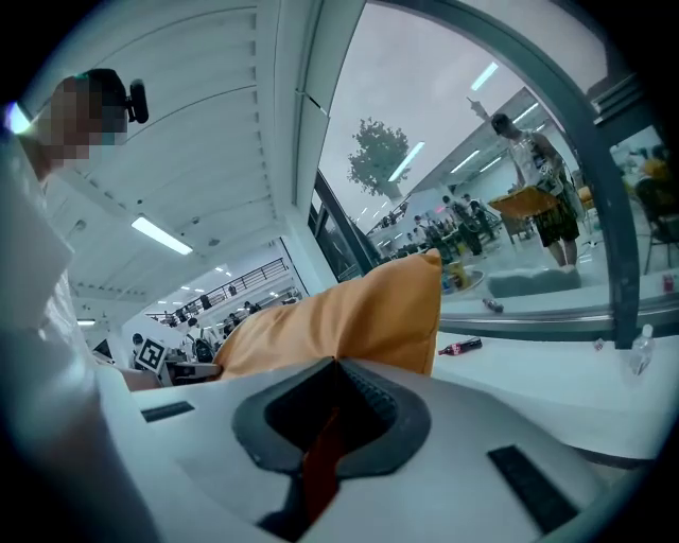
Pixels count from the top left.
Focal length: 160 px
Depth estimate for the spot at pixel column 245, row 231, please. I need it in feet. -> Approximately 9.7 ft
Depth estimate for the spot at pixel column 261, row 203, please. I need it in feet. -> Approximately 8.1 ft
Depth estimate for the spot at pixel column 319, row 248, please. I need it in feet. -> Approximately 8.1 ft
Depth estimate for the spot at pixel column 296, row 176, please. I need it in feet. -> Approximately 6.3 ft
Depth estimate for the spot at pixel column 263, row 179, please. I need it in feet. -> Approximately 6.6 ft
